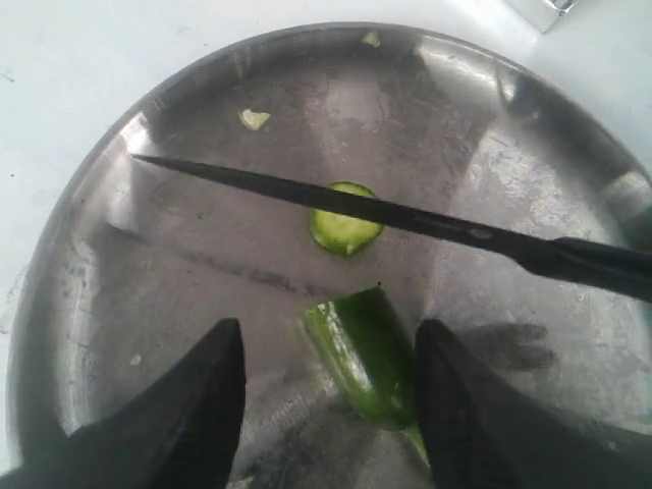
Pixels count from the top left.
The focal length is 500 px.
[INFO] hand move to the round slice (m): right: 0.006, up: 0.008, forward: 0.071
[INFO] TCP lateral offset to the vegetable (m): right: 0.011
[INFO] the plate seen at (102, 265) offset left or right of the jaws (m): left: 0.076
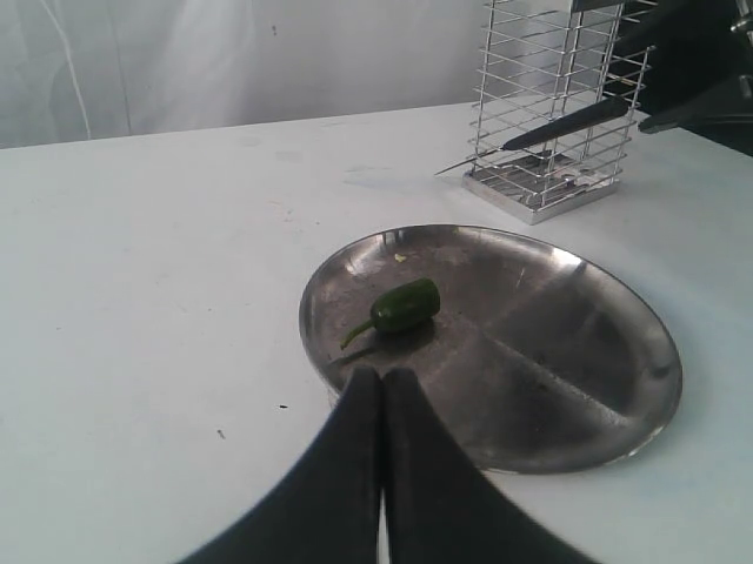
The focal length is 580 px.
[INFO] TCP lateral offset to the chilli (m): right: 0.019
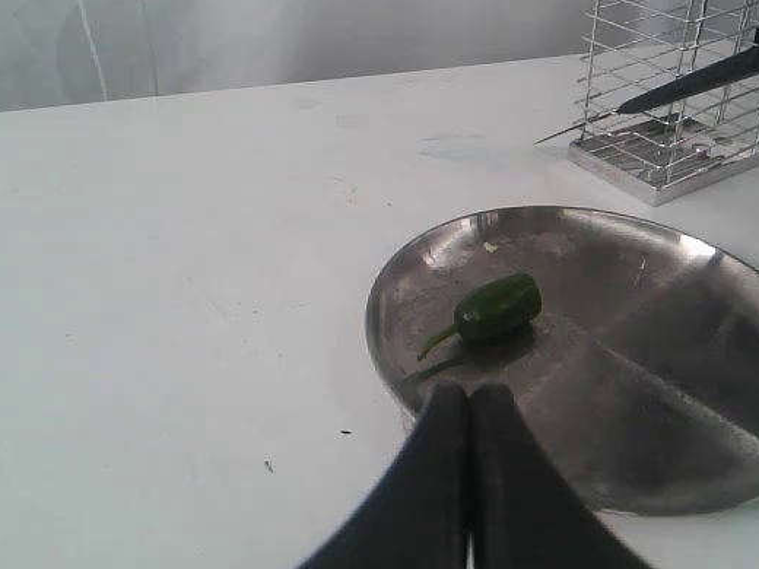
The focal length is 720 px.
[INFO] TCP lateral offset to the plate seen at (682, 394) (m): right: 0.112
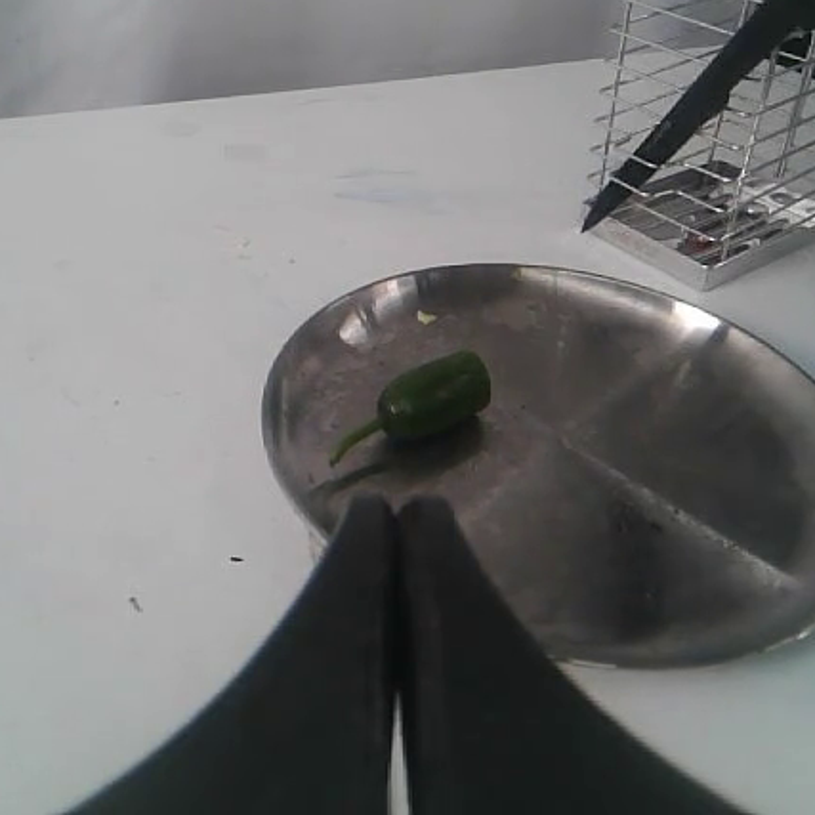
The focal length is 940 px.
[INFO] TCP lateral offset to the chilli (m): right: 0.020
